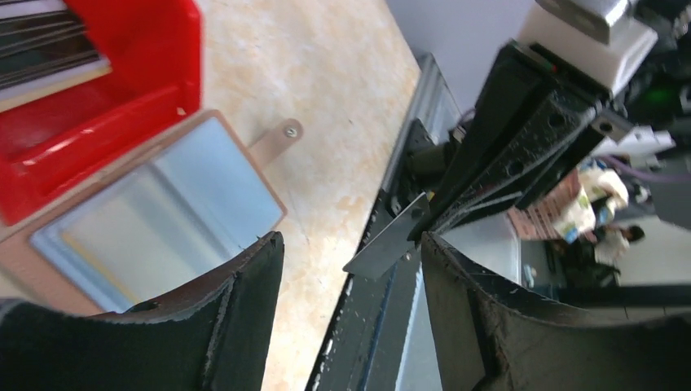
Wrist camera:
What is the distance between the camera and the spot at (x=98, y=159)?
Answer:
17.4 centimeters
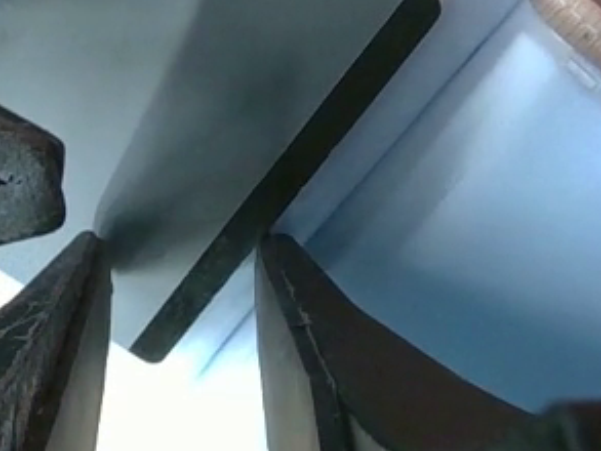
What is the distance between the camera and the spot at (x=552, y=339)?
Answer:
12.7 centimeters
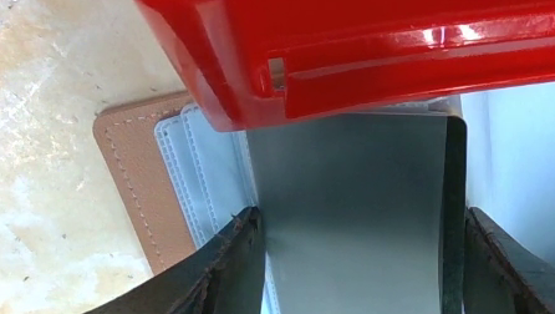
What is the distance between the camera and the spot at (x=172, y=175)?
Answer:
15.0 centimeters
